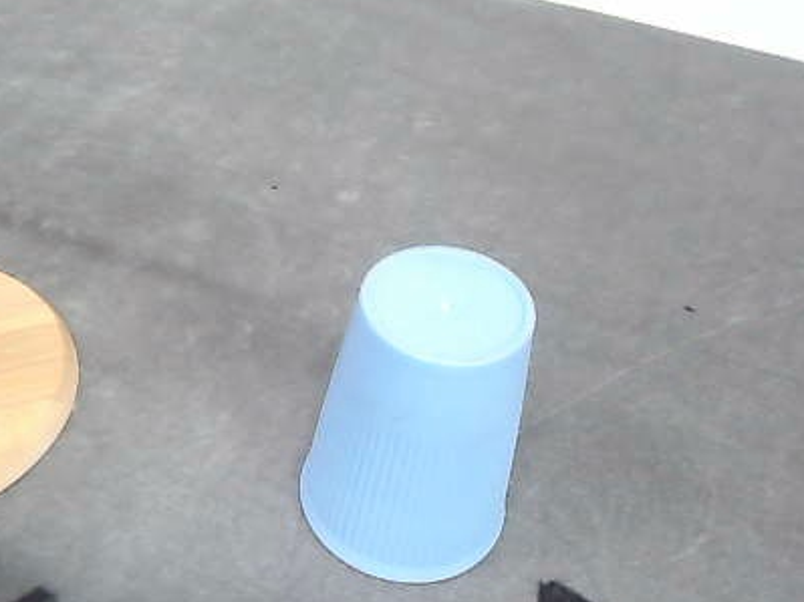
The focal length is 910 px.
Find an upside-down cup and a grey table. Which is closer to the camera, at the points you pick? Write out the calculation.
Upside-down cup: pixel (422, 419), depth ~ 29.2 cm
Grey table: pixel (684, 220), depth ~ 50.4 cm
Depths: 29.2 < 50.4
Closer to the camera: upside-down cup
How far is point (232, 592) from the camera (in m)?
0.34
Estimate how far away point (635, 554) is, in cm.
36.2
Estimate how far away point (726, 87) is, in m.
0.60
